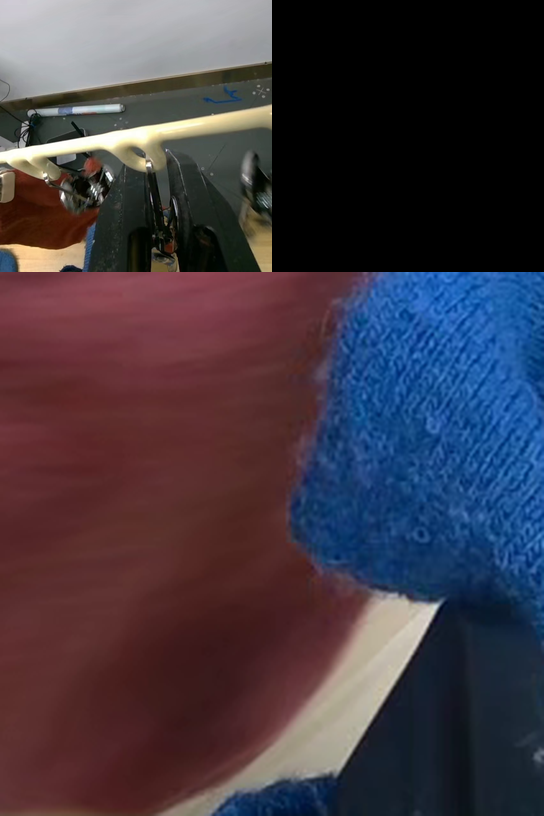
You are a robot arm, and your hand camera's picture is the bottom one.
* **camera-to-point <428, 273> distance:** 9.1 cm
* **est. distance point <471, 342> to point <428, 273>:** 0.9 cm
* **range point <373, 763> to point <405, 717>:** 0.4 cm
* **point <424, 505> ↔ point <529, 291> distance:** 2.7 cm
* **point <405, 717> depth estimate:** 7.2 cm
